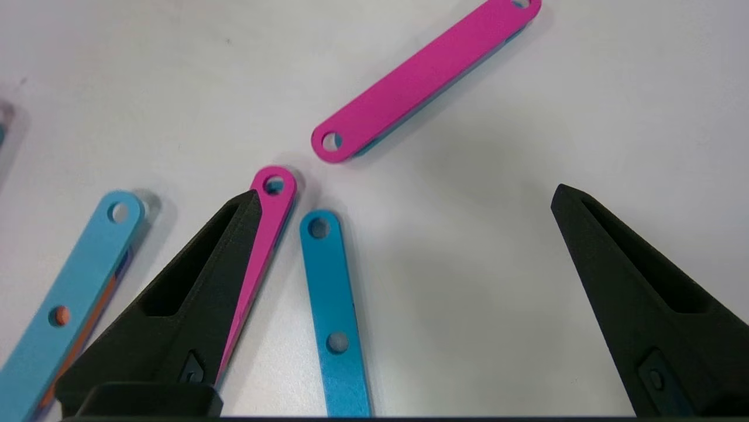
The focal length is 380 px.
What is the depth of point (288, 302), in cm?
17.2
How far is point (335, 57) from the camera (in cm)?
19.0
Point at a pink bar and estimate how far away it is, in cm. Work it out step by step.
Position in the image: (412, 84)
Edge pixels: (413, 56), (439, 91)
Apparent size = sqrt((439 - 413)^2 + (91 - 56)^2) = 44 px
True size: about 2.1 cm
Distance = focal length * true size / apparent size = 380 * 2.1 / 44 = 18.1 cm
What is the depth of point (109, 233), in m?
0.17
